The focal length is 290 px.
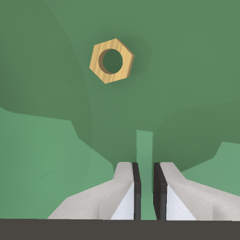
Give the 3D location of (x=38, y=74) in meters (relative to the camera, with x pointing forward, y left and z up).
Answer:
(0.130, 0.038, 0.021)

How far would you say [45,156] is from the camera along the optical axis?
5.46 inches

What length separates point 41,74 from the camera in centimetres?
13.0

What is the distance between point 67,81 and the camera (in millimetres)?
129

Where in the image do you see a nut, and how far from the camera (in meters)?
[99, 57], 0.117 meters

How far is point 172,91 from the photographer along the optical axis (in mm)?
122

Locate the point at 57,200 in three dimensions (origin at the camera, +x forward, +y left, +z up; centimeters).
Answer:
(14.3, 3.1, -4.1)

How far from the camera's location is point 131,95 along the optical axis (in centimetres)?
12.5

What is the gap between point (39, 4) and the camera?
0.123 m

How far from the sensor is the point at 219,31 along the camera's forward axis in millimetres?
114

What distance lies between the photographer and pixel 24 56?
13.0 centimetres
